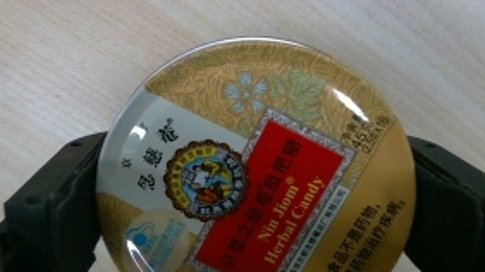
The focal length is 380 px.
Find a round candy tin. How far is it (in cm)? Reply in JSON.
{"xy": [257, 179], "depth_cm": 7.1}
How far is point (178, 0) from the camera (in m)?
0.116
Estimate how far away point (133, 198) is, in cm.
7.3
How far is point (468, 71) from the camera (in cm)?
11.8
